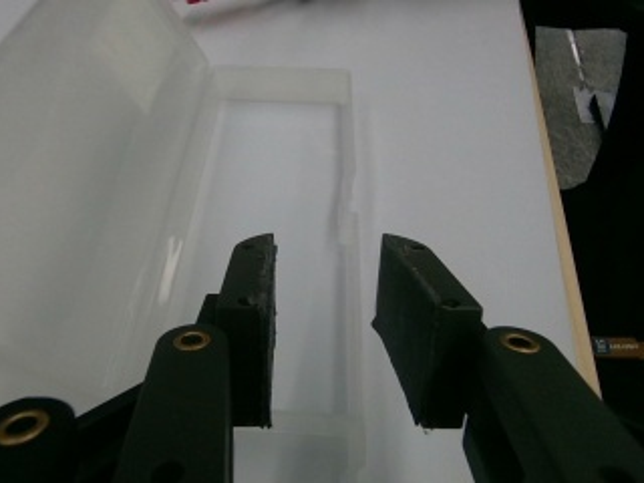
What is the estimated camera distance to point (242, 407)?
0.08 meters

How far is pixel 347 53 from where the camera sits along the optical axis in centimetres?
27.1

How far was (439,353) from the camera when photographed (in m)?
0.08

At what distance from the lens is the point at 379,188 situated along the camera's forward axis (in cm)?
20.6

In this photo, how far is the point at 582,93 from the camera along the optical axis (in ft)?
4.45

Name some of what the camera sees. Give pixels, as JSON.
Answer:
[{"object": "lid", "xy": [33, 180]}]

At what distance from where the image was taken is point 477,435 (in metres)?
0.07

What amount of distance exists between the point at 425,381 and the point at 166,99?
0.561ft

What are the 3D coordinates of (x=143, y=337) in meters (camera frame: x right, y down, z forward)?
(-0.065, 0.035, 0.155)

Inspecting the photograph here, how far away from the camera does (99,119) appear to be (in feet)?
0.49

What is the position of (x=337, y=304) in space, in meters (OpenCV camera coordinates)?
(0.005, 0.024, 0.168)

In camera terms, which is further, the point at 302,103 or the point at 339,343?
the point at 302,103

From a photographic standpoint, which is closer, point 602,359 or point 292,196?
point 292,196

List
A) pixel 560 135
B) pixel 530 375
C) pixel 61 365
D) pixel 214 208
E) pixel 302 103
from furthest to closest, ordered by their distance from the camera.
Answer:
pixel 560 135 → pixel 302 103 → pixel 214 208 → pixel 61 365 → pixel 530 375

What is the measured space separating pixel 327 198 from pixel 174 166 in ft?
0.24

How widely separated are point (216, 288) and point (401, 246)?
9.4cm

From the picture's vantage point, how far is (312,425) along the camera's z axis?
141mm

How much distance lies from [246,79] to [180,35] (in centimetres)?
4.7
